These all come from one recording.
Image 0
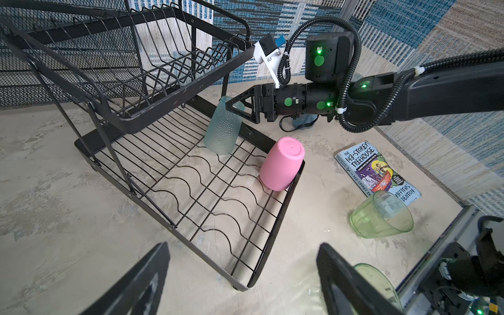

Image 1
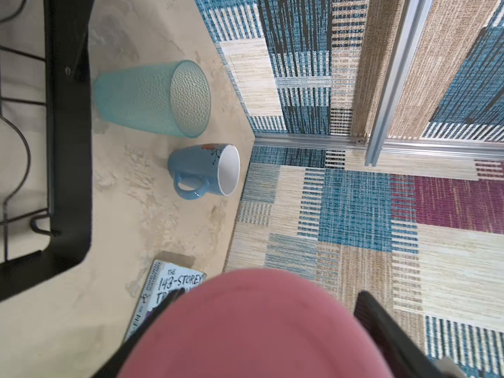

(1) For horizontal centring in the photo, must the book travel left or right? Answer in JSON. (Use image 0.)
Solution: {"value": "left"}
